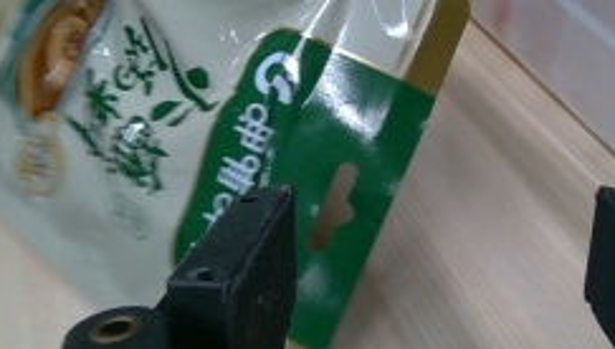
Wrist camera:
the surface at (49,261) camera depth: 199 mm
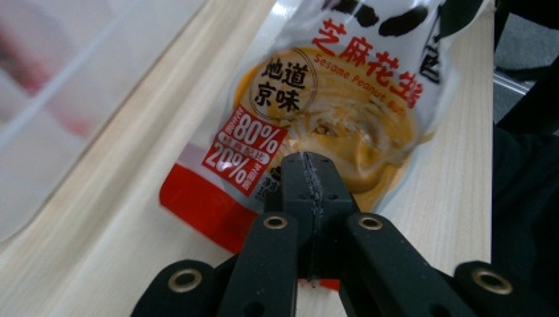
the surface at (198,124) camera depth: 164 mm
